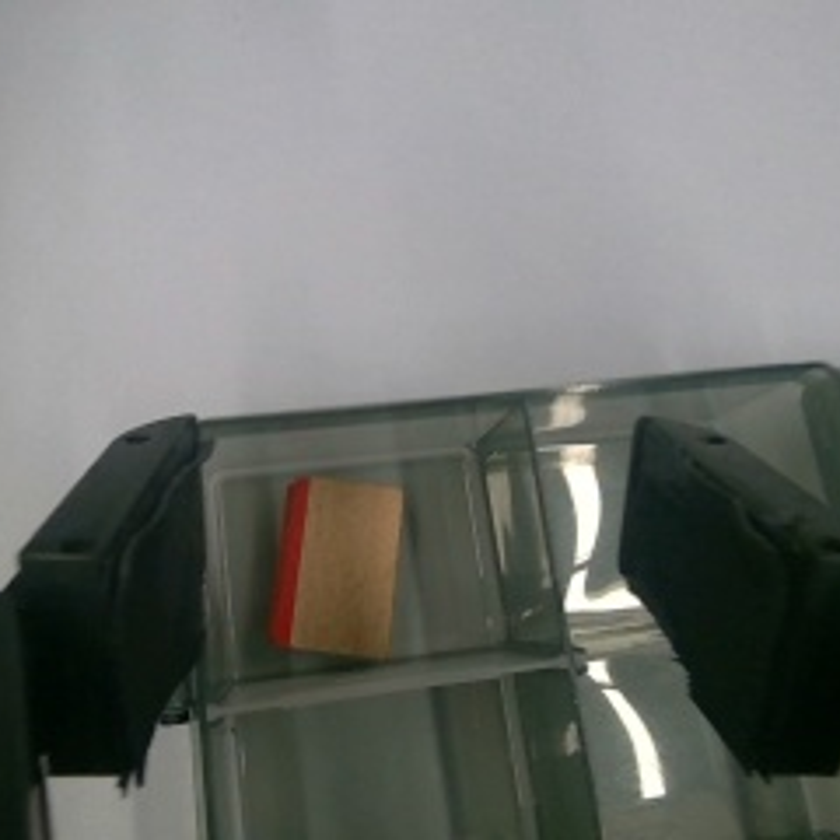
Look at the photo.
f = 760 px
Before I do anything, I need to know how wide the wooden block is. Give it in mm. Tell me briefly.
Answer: The wooden block is approximately 24 millimetres in width.
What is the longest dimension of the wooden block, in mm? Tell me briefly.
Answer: Lengthwise, the wooden block comes in at around 35 millimetres.
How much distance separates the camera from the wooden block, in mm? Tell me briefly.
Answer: Seen from the camera, the wooden block lies at a depth of 160 millimetres.
